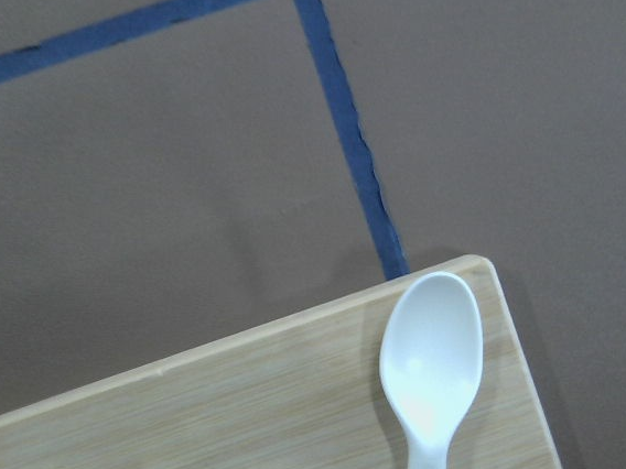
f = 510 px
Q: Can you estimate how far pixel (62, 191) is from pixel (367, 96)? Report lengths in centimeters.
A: 11.8 cm
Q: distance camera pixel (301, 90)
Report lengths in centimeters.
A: 19.1 cm
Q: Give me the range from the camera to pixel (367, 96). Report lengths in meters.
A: 0.191 m
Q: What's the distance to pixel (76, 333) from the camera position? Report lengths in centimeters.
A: 19.1 cm
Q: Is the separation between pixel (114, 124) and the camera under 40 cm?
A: yes
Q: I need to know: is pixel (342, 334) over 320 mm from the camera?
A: no
